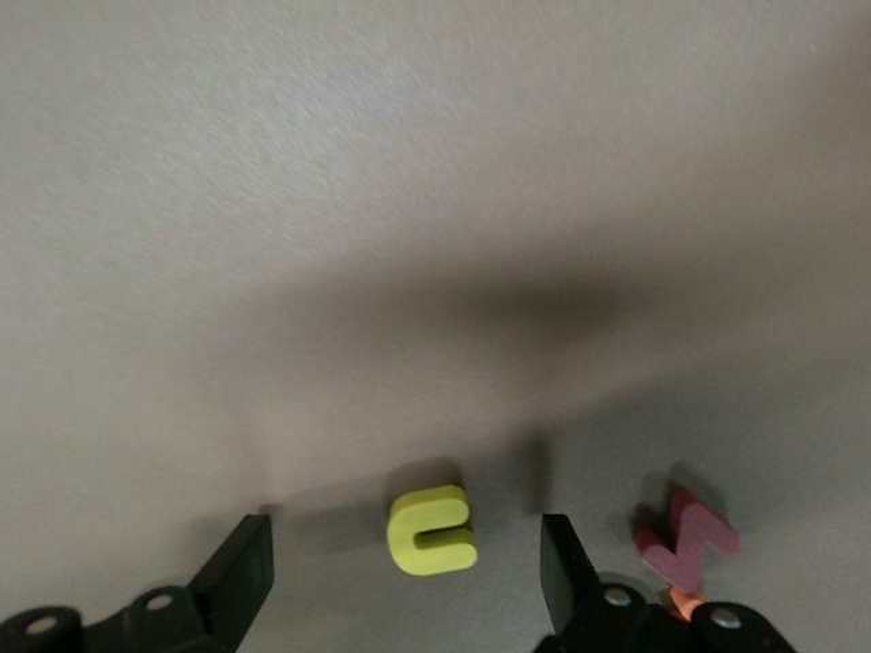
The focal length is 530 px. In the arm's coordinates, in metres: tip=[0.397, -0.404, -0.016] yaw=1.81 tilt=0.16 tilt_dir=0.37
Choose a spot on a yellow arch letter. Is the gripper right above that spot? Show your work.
Yellow arch letter: pixel (432, 529)
Spot straight below the gripper: (406, 531)
Offset right in the picture: about 0.008 m
Offset up in the picture: about 0.005 m
Picture right, in the arm's axes = (cos(yaw), sin(yaw)) = (cos(1.81), sin(1.81)) = (-0.237, 0.972)
Picture up, in the arm's axes = (-sin(yaw), cos(yaw)) = (-0.972, -0.237)
Move = offset right * picture right + offset up * picture up = 0.008 * (-0.237, 0.972) + 0.005 * (-0.972, -0.237) = (-0.007, 0.007) m
Goal = tip + move = (0.397, -0.404) + (-0.007, 0.007) = (0.390, -0.397) m
Length of the move = sqrt((-0.007)^2 + 0.007^2) = 0.010 m
Lined up (within 0.02 m)? 0.010 < 0.02, so yes
